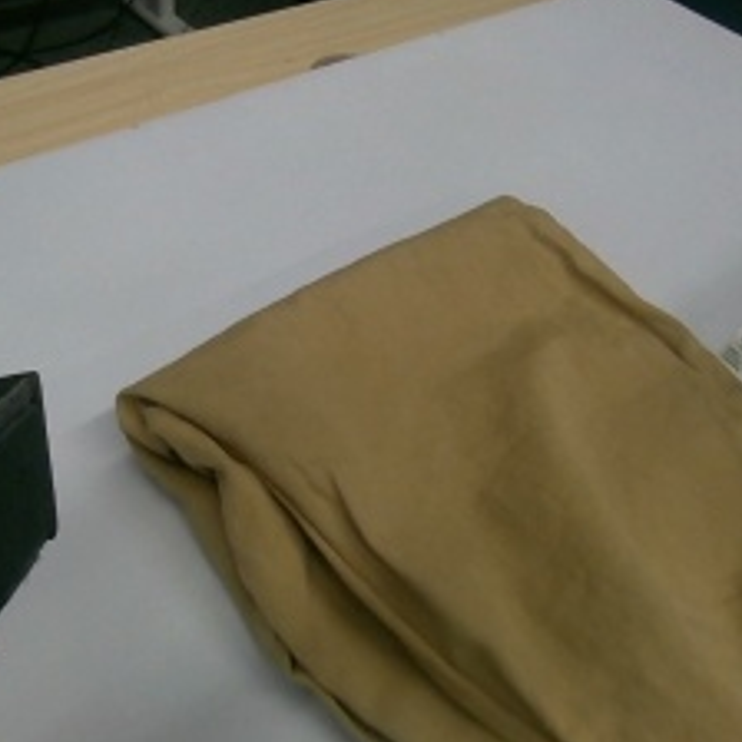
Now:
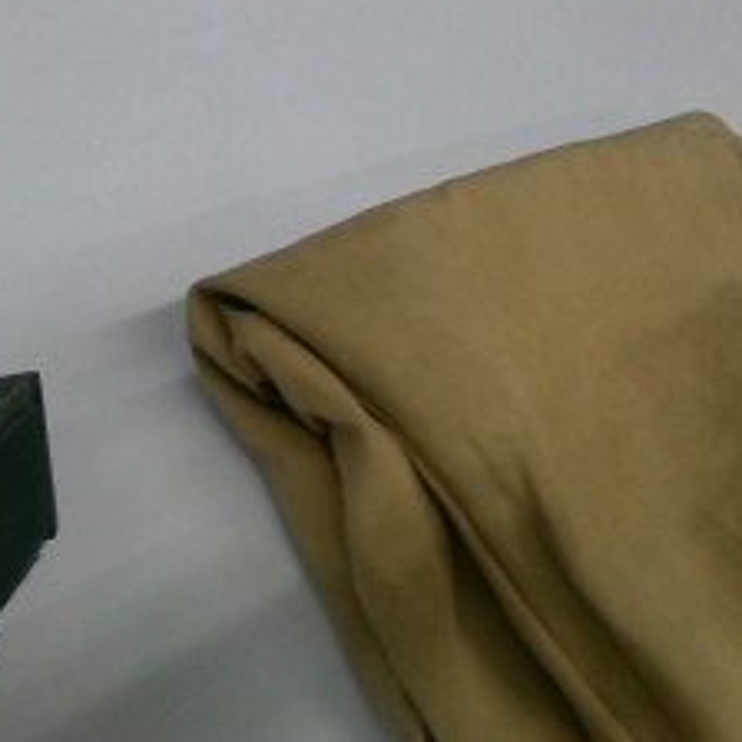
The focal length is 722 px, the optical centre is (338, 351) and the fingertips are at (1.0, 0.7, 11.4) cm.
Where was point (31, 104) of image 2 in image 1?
[3, 283]
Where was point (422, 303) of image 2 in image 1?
[270, 381]
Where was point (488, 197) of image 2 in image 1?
[329, 295]
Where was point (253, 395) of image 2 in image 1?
[166, 460]
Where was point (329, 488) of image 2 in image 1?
[216, 512]
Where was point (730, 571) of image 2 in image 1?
[500, 528]
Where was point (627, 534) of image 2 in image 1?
[427, 515]
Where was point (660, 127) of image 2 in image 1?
[466, 217]
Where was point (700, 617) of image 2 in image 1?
[475, 562]
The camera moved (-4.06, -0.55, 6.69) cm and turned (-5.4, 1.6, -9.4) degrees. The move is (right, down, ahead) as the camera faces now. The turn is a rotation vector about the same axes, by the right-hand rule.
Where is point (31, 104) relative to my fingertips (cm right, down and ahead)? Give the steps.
Same point in image 1: (3, 283)
Lens distortion: small
Without the rotation = (3, 283) rotated by (5.4, -1.6, 9.4) degrees = (-6, 155)
Disparity in y = 155 − 104 = 51 px
Pixels from centre = 155 − 351 = -196 px
Depth = (focal length × move down − pixels from centre × move ahead) / disparity = (722 × (-0.55) − (-196) × 6.69) / 51 = (-397.1 − (-1311.24)) / 51 = 914.14 / 51 = 17.9 cm
Right of the camera = (x − centre x) × depth / focal length = (31 − 338) × 17.9 / 722 = -7.6 cm
Down from the camera = (y − centre y) × depth / focal length = (104 − 351) × 17.9 / 722 = -6.1 cm
Offset = (right, down, depth) − fingertips = (-7.6, -6.1, 17.9) − (1.0, 0.7, 11.4) = (-8.6, -6.8, 6.5) cm
Between the fingers? no
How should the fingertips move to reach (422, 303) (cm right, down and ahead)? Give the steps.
Same point in image 1: (270, 381)
Lens distortion: small
Without the rotation = (270, 381) rotated by (5.4, -1.6, 9.4) degrees = (251, 300)
Disparity in x = 251 − 422 = -171 px
Pixels from centre = 251 − 338 = -87 px
Depth = (focal length × move right − pixels from centre × move ahead) / disparity = (722 × (-4.06) − (-87) × 6.69) / (-171) = (-2931.32 − (-582.03)) / (-171) = -2349.29 / (-171) = 13.7 cm
Right of the camera = (x − centre x) × depth / focal length = (422 − 338) × 13.7 / 722 = 1.6 cm
Down from the camera = (y − centre y) × depth / focal length = (303 − 351) × 13.7 / 722 = -0.9 cm
Offset = (right, down, depth) − fingertips = (1.6, -0.9, 13.7) − (1.0, 0.7, 11.4) = (0.6, -1.6, 2.3) cm
Between the fingers? no
